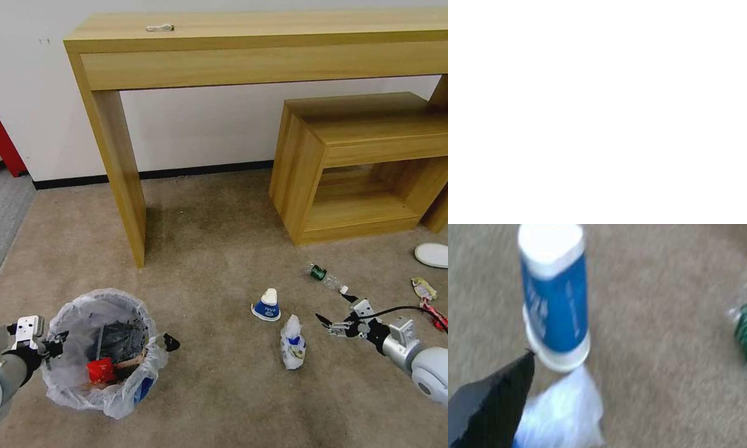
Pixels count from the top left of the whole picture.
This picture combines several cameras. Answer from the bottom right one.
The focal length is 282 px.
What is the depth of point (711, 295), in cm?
46.3
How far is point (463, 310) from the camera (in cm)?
35.9
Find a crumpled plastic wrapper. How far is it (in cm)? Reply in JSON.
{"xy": [546, 439], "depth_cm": 25.6}
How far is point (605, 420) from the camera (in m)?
0.334
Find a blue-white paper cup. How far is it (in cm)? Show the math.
Pixel: (555, 306)
Endpoints: (524, 296), (588, 291)
Apparent span = sqrt((588 - 524)**2 + (296 - 291)**2) = 64 px
True span ~ 7.0 cm
Depth = focal length * true span / apparent span = 282 * 7.0 / 64 = 30.8 cm
